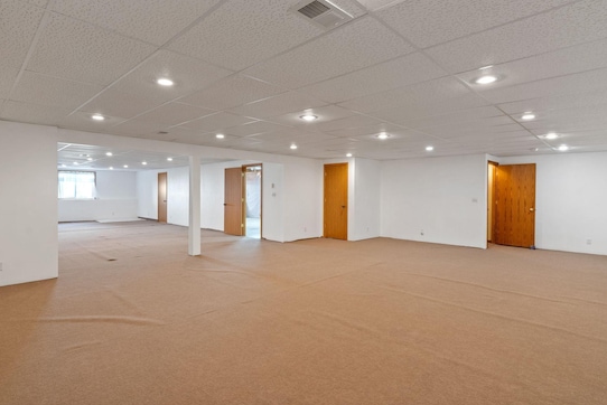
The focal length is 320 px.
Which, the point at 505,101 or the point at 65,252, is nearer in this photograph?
the point at 505,101

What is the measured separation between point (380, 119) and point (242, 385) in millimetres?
3455

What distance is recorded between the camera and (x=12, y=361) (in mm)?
2603

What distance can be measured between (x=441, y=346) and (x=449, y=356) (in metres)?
0.17

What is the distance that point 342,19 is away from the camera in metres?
1.80

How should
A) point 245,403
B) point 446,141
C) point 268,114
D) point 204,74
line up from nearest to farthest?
1. point 245,403
2. point 204,74
3. point 268,114
4. point 446,141

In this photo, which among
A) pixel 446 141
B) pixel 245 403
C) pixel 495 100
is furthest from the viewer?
pixel 446 141

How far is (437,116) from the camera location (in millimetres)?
4161

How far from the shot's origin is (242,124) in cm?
468

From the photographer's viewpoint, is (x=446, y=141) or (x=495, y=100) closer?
(x=495, y=100)

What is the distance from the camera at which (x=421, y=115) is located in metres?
4.11

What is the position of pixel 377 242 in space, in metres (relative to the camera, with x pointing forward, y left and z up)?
(9.07, -2.07, -1.10)

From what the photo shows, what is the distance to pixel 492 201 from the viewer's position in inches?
347

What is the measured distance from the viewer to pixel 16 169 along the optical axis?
4.61 m

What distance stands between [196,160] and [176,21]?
5.47m

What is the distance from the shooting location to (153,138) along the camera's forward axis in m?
6.04

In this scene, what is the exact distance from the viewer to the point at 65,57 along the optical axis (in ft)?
7.54

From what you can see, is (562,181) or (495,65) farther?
(562,181)

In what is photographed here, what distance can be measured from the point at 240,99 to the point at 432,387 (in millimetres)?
3092

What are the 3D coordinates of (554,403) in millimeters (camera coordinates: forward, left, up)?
(2242, -1698, -1358)

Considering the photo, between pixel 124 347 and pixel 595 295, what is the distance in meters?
5.80

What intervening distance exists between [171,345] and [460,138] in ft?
18.1

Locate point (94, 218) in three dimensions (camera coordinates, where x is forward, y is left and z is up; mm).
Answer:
(13948, 9192, -701)
